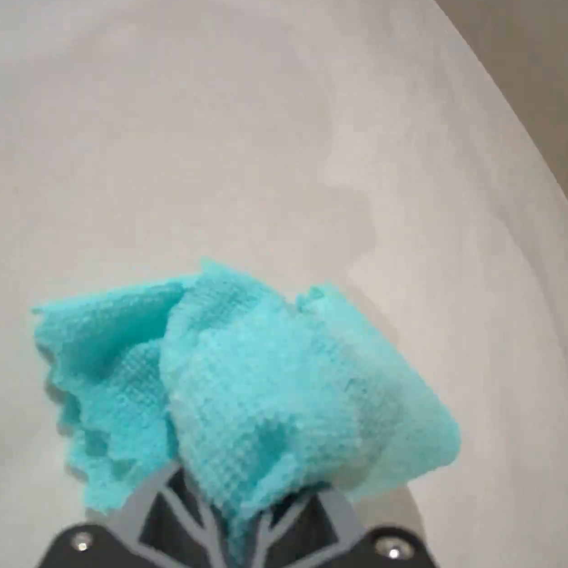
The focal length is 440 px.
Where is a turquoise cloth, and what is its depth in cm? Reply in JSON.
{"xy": [273, 396], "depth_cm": 8.7}
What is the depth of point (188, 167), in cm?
17.7
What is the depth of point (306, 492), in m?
0.09
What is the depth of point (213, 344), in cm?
9.5
